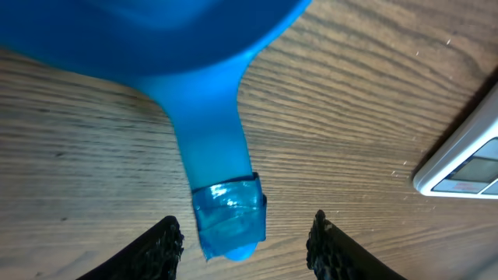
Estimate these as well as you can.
[request] To bring the scale at 459,173 into line with the stationary gripper, toward which side of the picture should it be moved? Format: JSON
[reply] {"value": "left"}
[request] is the scale at 459,173 down or up from the blue scoop at 203,50 in the frame
Format: JSON
[reply] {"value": "down"}
[request] Quick one: left or right to back the gripper off from the blue scoop at 203,50? Format: JSON
[reply] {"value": "right"}
